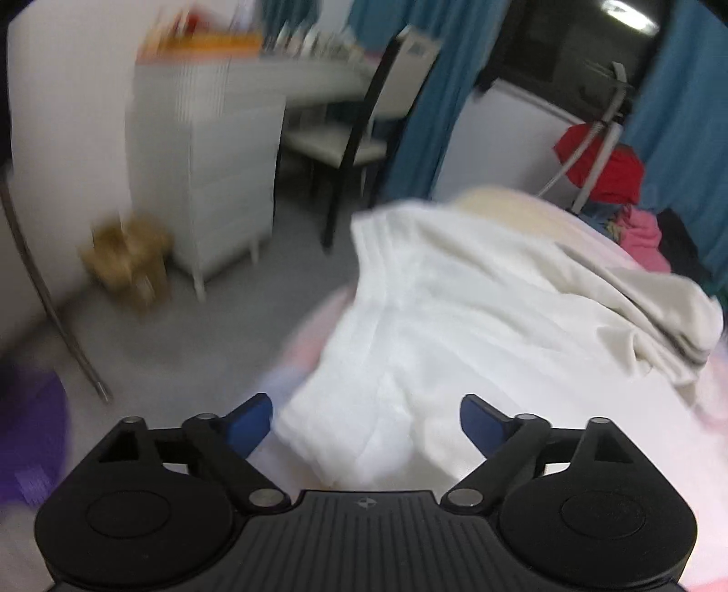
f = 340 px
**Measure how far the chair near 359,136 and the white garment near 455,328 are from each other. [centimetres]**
around 107.7 cm

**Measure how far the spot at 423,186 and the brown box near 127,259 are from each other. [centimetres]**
around 154.1 cm

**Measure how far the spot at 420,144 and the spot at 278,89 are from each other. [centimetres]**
around 103.0 cm

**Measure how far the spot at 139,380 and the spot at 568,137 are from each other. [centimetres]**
around 184.8 cm

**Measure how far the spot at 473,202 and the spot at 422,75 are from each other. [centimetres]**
around 96.1 cm

